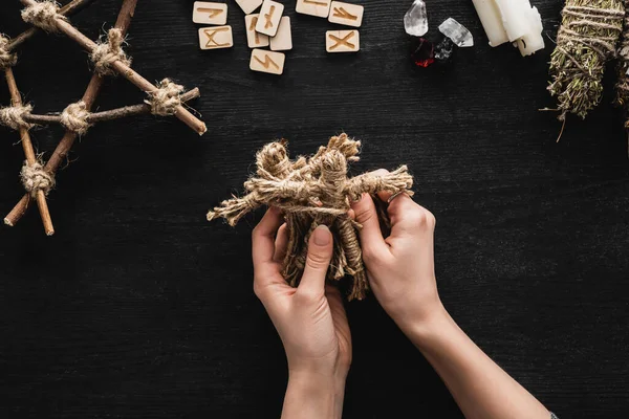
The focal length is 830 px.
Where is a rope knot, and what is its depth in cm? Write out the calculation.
Pixel: (110, 52)
Endpoints: (100, 74), (120, 29)
Apparent size = √((120 − 100)² + (74 − 29)²) = 49 px
Real size ≈ 4.3 cm
Depth = focal length × real size / apparent size = 830 × 4.3 / 49 = 72.8 cm
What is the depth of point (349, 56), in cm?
77.6
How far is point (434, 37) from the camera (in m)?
0.772
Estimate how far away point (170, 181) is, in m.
0.785
